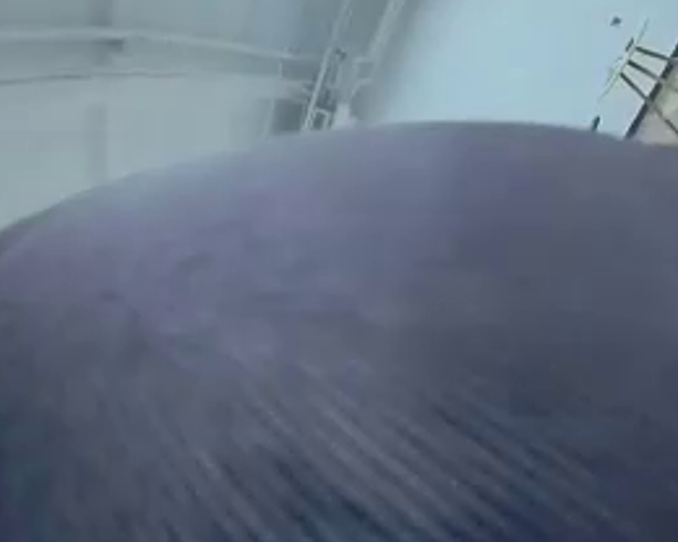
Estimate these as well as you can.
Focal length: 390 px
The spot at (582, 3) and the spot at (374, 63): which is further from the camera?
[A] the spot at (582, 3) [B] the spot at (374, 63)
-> B
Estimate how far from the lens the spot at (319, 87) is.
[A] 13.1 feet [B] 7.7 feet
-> A
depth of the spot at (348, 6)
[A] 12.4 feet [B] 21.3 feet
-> A
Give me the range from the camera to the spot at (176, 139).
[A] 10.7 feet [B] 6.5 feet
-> A
